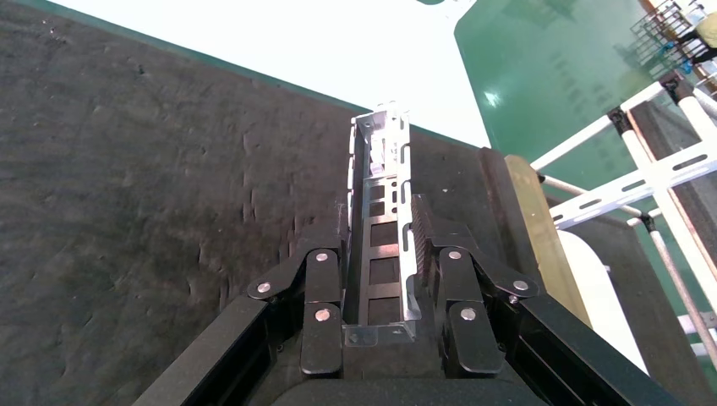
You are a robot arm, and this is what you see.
**how far away is pixel (663, 162) from the camera in this shot
[cm] Round it.**
37

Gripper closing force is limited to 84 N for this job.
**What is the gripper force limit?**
84 N

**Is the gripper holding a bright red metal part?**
No, the metal part is silver.

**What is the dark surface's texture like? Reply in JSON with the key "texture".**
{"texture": "scuffed and marked"}

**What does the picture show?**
A black two-fingered gripper holds a slotted silver metal part over a scuffed dark surface, with a green floor and a white tubular frame beyond.

